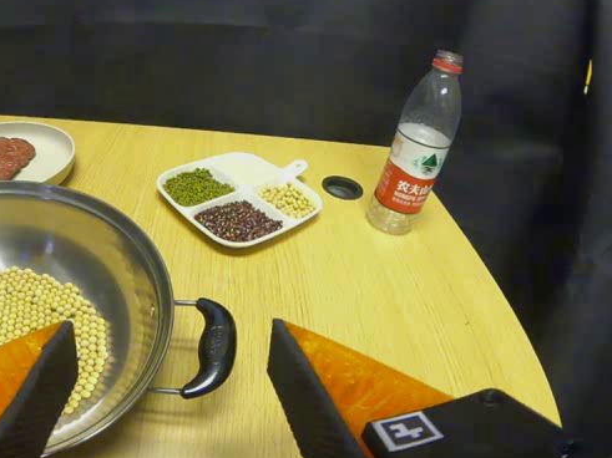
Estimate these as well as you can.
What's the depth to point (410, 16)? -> roughly 572 mm
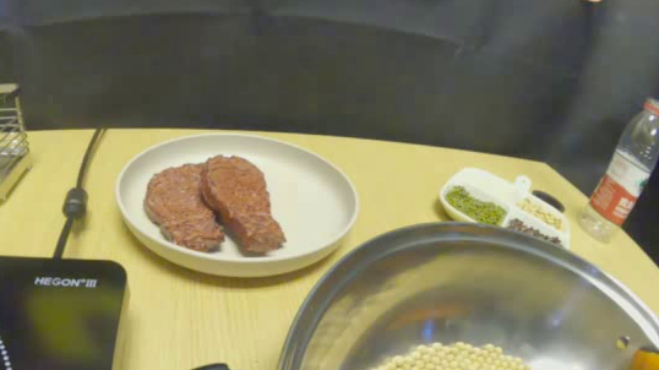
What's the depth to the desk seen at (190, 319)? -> roughly 230 mm
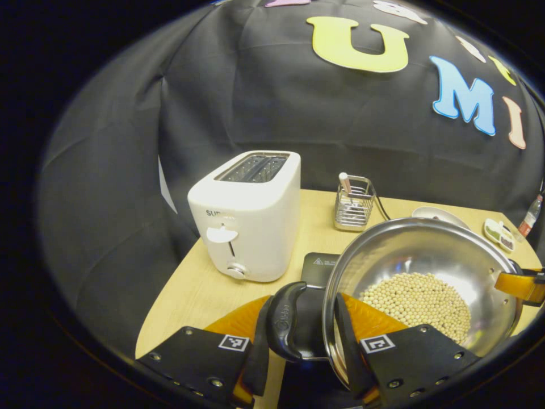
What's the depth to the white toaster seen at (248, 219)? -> roughly 212 mm
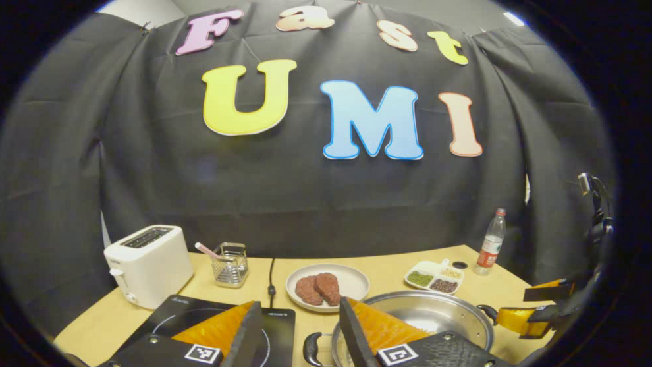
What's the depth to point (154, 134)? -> roughly 584 mm
